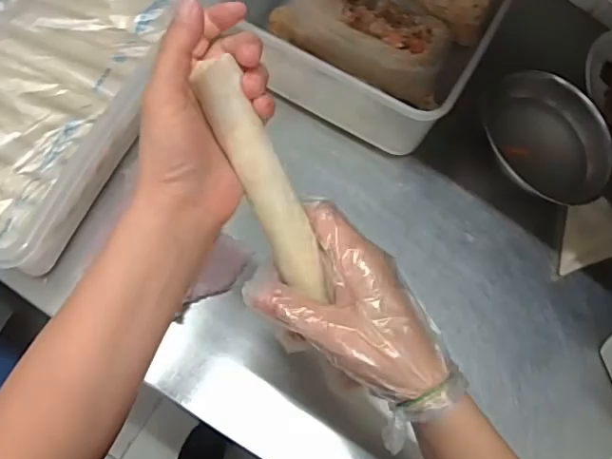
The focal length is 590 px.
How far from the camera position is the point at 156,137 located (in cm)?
27.5

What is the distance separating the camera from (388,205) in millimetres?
562

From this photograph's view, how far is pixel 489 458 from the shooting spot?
321mm

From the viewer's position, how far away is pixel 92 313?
0.283 metres

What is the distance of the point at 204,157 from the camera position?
29.9 centimetres

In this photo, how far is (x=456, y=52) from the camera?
628 millimetres

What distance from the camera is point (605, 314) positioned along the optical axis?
0.549 meters

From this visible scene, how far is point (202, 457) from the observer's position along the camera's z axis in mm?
1167

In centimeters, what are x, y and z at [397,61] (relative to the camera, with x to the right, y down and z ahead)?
(9.1, -16.4, 55.1)

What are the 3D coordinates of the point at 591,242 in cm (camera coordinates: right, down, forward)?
(29.8, 0.7, 55.9)

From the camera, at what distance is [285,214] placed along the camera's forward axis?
1.076 feet

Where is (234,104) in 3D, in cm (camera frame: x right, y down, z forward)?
(-3.7, -6.7, 30.7)
